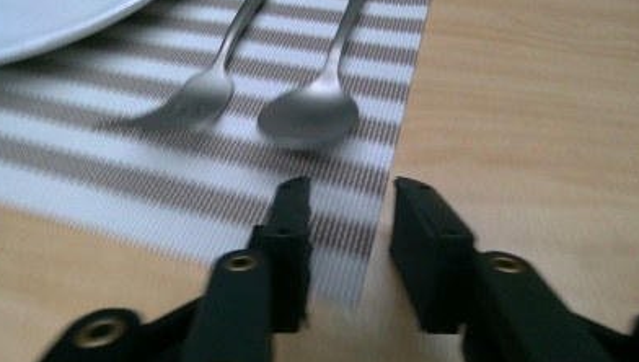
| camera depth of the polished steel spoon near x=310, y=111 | 14.1 cm. |
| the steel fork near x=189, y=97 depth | 15.0 cm. |
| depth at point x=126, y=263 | 11.3 cm. |
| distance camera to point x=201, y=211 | 12.1 cm. |
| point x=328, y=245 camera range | 11.2 cm. |
